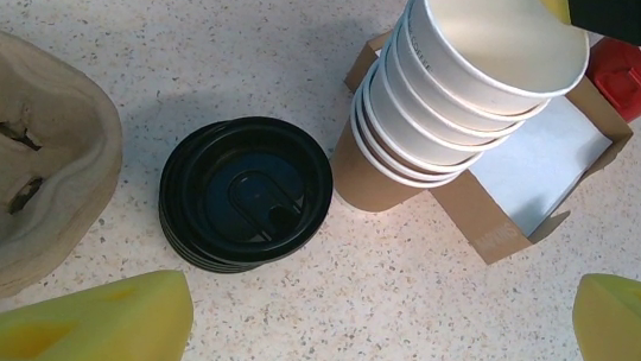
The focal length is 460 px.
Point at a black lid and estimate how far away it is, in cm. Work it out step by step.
Position in the image: (247, 183)
Edges: (160, 210), (331, 177)
Size in the image = sqrt((331 - 160)**2 + (210 - 177)**2) = 174 px
Actual size ~ 9.8 cm
Distance = focal length * actual size / size in the image = 460 * 9.8 / 174 = 25.9 cm
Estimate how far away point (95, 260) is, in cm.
27.9
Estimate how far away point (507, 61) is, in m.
0.246
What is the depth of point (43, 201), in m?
0.203
